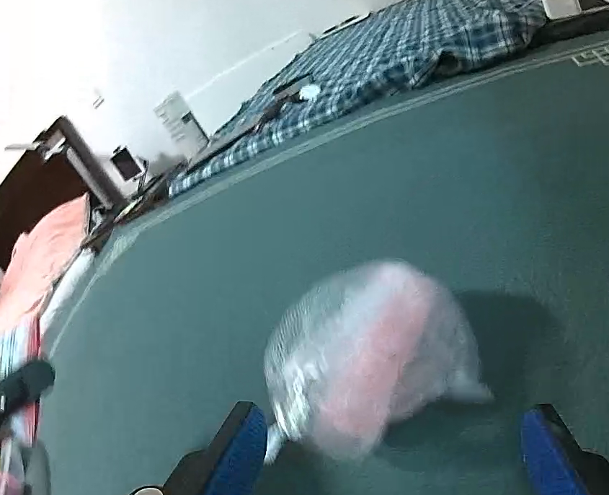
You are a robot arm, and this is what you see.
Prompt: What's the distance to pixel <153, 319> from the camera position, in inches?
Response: 15in

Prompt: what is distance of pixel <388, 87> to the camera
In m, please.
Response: 0.45m

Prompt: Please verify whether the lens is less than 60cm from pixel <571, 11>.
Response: Yes

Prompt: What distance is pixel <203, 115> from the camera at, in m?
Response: 1.86m

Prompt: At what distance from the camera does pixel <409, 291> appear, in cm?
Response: 15cm

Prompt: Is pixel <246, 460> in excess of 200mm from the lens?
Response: No

